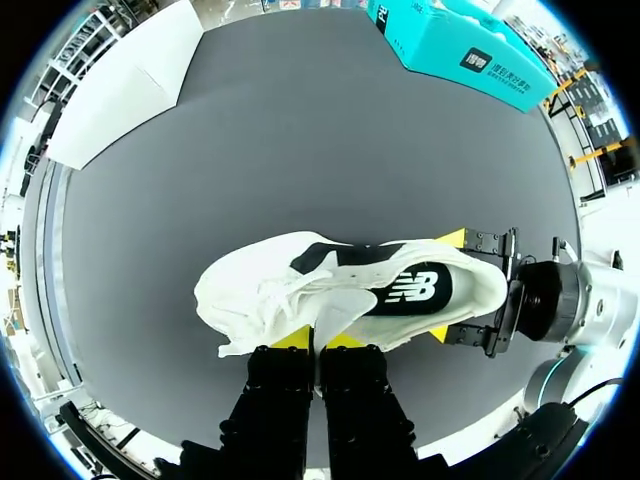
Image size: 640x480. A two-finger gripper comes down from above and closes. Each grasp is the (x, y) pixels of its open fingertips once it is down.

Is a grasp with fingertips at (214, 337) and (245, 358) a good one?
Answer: Yes

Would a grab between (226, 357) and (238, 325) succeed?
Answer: Yes

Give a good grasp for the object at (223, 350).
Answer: [[221, 329], [241, 354]]

